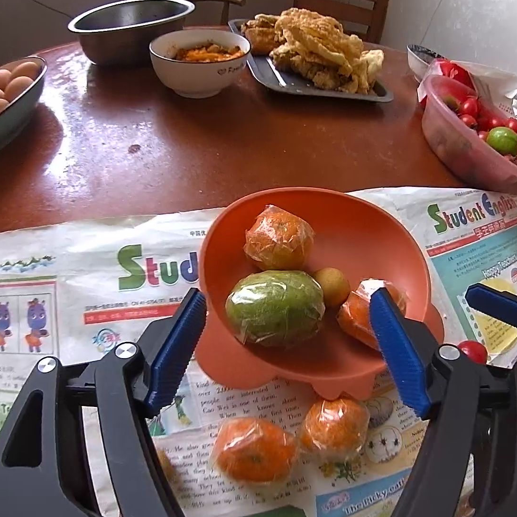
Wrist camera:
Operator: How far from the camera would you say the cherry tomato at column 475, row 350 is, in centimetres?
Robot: 16.8 centimetres.
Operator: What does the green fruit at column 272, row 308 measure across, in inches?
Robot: 2.0 inches.
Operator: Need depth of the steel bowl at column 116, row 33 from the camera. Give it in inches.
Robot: 9.8 inches.
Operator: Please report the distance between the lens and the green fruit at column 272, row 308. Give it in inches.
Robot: 5.4 inches.
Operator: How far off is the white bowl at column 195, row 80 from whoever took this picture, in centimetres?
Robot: 26.2 centimetres.
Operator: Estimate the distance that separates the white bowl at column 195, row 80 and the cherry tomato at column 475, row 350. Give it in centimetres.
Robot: 34.5 centimetres.
